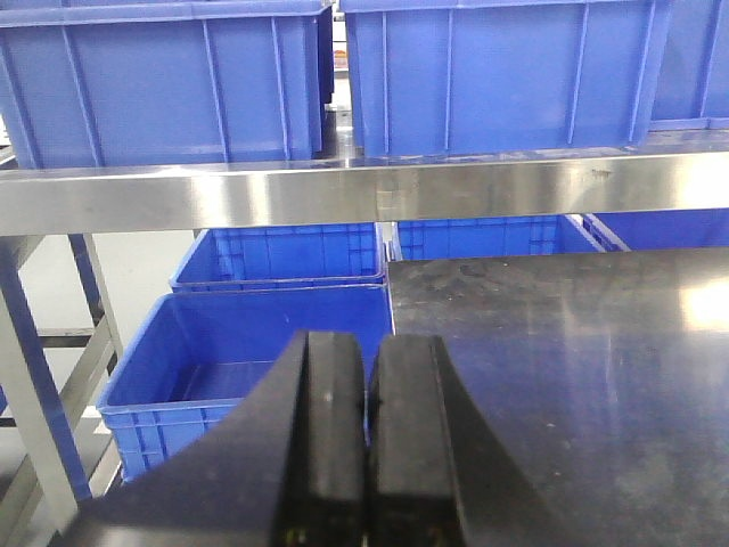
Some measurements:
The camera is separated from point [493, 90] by 59.9cm.
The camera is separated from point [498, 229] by 130.7cm.
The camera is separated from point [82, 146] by 60.1cm.
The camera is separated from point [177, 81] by 57.4cm.
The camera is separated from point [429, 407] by 9.1cm.
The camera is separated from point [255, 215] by 58.4cm.
